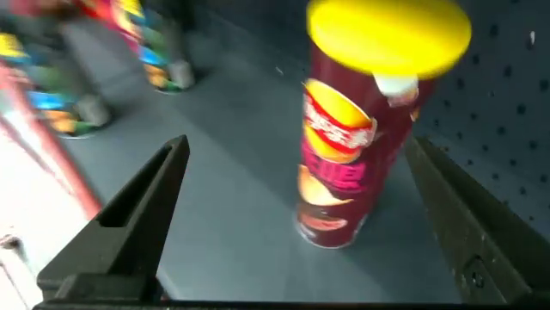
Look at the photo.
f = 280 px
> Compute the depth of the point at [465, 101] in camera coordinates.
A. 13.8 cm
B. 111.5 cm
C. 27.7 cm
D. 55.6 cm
C.
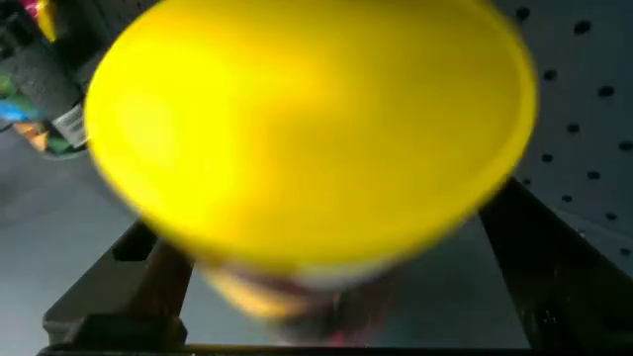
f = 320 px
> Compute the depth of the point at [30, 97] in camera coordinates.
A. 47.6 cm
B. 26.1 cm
B.
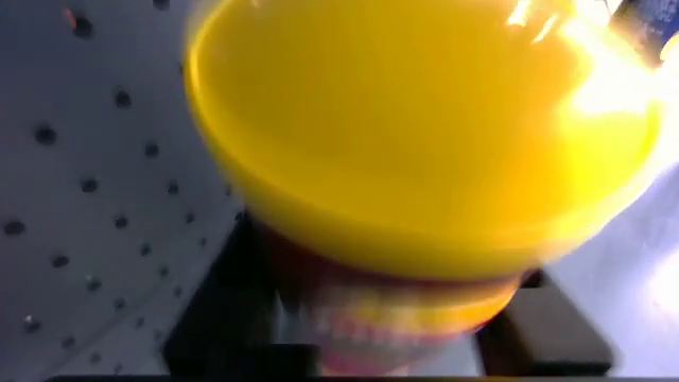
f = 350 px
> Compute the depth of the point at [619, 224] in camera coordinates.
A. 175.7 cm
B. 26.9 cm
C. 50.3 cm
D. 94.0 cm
B.
